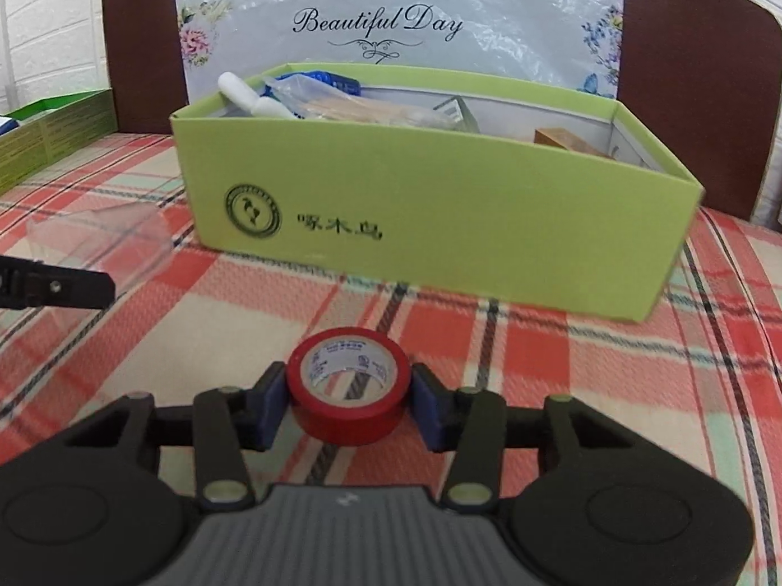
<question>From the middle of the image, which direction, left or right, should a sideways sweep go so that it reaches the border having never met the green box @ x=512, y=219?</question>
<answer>left</answer>
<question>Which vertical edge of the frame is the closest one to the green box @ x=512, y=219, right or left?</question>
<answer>right</answer>
